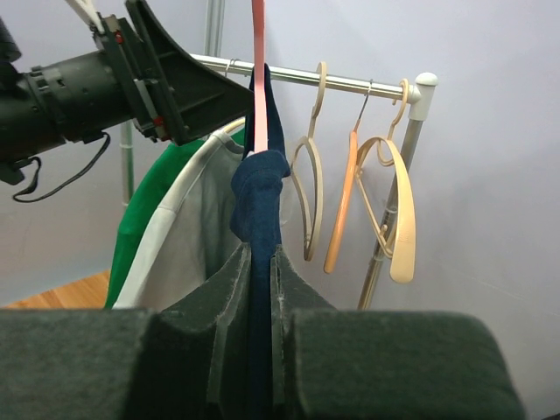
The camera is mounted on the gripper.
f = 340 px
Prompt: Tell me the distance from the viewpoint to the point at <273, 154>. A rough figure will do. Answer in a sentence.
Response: The camera is separated from the point at <273, 154> by 0.16 m.

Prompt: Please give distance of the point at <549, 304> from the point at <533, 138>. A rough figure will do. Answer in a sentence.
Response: Taking depth into account, the point at <549, 304> and the point at <533, 138> are 0.28 m apart.

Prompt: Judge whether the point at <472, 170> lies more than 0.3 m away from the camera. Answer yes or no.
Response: Yes

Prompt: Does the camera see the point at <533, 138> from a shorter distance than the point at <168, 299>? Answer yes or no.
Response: No

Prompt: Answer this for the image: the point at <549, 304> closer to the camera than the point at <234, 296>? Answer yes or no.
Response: No

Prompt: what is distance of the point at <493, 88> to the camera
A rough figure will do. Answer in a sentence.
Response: Along the camera's viewing axis, the point at <493, 88> is 0.57 m out.

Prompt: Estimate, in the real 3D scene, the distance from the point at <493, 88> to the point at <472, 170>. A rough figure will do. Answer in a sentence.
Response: The Euclidean distance from the point at <493, 88> to the point at <472, 170> measures 0.14 m.

